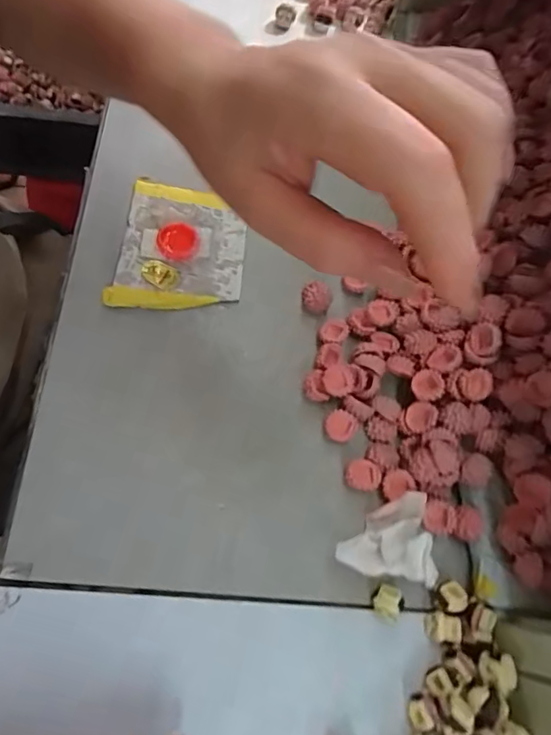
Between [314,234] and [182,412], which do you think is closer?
[314,234]

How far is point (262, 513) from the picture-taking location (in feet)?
1.000

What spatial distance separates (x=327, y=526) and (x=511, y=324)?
0.543ft

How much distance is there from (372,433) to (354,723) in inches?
6.06

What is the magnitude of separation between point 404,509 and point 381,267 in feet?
0.591

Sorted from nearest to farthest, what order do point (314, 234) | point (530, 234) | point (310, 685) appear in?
point (314, 234), point (310, 685), point (530, 234)

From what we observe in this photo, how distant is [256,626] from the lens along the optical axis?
0.864ft

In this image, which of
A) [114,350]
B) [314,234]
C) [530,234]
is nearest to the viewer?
[314,234]

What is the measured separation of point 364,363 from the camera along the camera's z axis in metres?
0.324

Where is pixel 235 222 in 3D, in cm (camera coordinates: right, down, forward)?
(-3.3, -11.3, 36.2)

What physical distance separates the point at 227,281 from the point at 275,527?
17.0 centimetres

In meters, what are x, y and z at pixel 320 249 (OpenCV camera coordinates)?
(0.015, -0.042, 0.169)

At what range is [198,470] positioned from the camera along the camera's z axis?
1.008 feet

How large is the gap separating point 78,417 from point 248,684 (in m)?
0.177

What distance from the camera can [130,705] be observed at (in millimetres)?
235

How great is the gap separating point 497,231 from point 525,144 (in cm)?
8.7

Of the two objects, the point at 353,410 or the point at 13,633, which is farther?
the point at 353,410

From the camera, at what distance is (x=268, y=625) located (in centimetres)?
26.5

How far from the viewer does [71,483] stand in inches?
11.20

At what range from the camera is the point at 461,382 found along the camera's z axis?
0.312 meters

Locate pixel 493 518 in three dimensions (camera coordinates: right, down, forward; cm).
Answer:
(12.7, 8.9, 30.8)

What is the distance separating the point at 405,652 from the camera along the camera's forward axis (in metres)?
0.280
